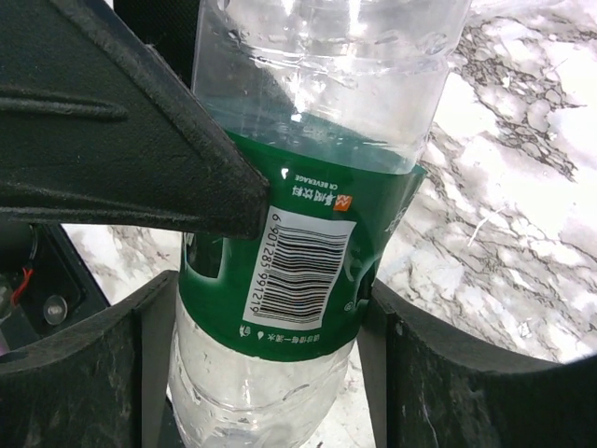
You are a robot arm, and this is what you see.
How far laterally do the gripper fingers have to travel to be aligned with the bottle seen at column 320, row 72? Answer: Right: 1.5 cm.
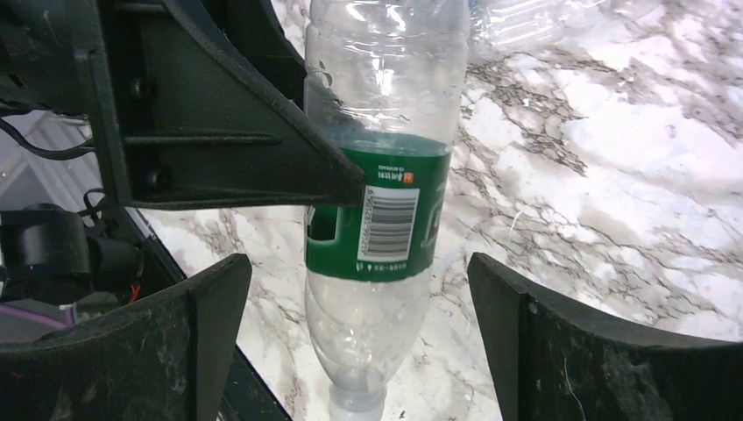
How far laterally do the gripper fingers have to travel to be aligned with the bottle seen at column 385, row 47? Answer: Right: 1.2 cm.
